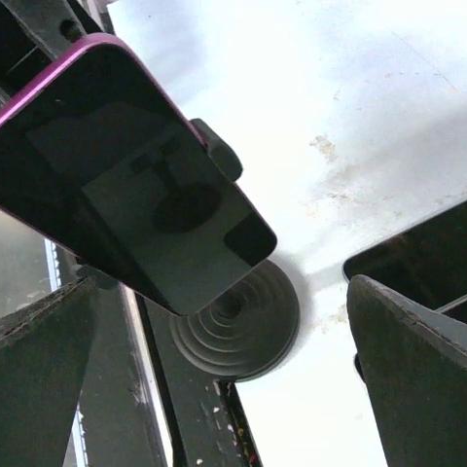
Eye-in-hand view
> Would turning the camera to the right make the phone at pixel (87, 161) drift toward the edge of the frame?
Yes.
> Sliding the phone straight sideways out of the frame, which way is the longer trip, left or right?
Right.
